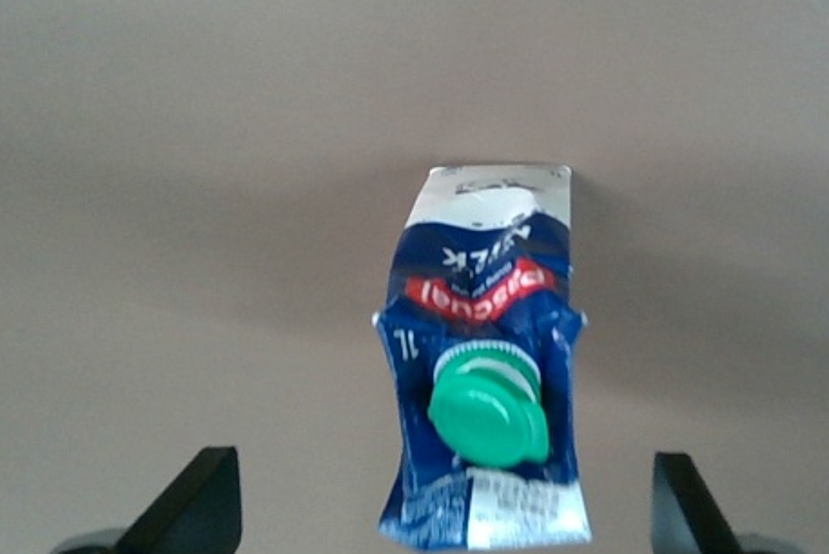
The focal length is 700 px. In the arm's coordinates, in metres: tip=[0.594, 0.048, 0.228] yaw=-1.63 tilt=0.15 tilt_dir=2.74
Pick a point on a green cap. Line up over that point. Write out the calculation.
Green cap: at (485, 411)
Spot straight below the gripper: (464, 403)
Offset right in the picture ≈ 0.006 m
Offset up in the picture ≈ -0.002 m
Picture right, in the arm's axes = (cos(yaw), sin(yaw)) = (cos(-1.63), sin(-1.63)) = (-0.059, -0.998)
Picture up, in the arm's axes = (-sin(yaw), cos(yaw)) = (0.998, -0.059)
Move = offset right × picture right + offset up × picture up = 0.006 × (-0.059, -0.998) + (-0.002) × (0.998, -0.059) = (-0.002, -0.006) m
Target = tip + move = (0.594, 0.048) + (-0.002, -0.006) = (0.592, 0.042) m
Distance to move = √((-0.002)² + (-0.006)²) = 0.006 m
Lined up to begin with (within 0.02 m)? 0.006 < 0.02, so yes
